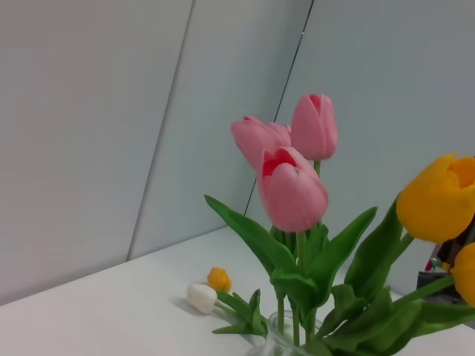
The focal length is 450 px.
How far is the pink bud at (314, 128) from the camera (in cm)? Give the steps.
Real size ≈ 4.7 cm
Edges: (314, 94), (314, 160)
Size in pixels = 160 - 94 = 66 px
Depth = focal length * real size / size in pixels = 450 * 4.7 / 66 = 32.0 cm
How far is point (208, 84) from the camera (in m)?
0.768
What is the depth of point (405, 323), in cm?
23.3
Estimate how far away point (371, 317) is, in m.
0.253
